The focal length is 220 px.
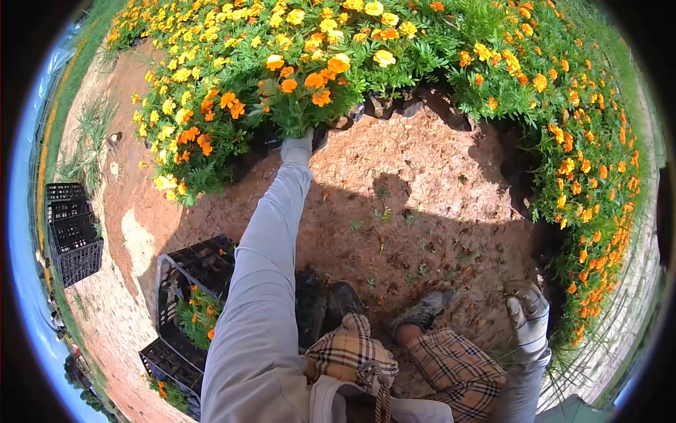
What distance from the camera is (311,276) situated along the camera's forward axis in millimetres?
601

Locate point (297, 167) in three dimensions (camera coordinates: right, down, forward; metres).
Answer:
(-0.089, -0.098, 0.417)

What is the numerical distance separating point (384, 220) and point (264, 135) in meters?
0.415

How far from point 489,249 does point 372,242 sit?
1.291 feet

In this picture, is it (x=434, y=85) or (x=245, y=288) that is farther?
(x=434, y=85)

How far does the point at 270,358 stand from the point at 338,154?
52.4cm

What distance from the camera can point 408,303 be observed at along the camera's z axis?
62.8 centimetres

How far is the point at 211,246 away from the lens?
0.556 metres

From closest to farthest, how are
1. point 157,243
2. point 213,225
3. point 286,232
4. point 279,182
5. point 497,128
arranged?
point 286,232 → point 279,182 → point 497,128 → point 213,225 → point 157,243

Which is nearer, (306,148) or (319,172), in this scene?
(306,148)

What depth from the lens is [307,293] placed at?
0.572 m

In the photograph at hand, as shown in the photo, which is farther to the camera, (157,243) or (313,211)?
(157,243)

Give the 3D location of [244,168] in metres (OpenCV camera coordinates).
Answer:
(-0.294, -0.148, 0.599)

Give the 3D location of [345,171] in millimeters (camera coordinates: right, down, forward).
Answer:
(10, -127, 589)

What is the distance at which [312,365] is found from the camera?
9.53 inches

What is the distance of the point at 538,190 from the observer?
16.33 inches

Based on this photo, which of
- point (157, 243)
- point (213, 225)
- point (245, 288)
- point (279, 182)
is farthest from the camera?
point (157, 243)

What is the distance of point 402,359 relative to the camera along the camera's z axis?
0.645 meters

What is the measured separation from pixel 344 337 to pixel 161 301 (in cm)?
56.5

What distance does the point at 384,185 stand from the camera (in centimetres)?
57.6

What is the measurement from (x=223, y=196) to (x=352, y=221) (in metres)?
0.422

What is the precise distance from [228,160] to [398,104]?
50.4 centimetres

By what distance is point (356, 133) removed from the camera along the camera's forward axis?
0.576 metres
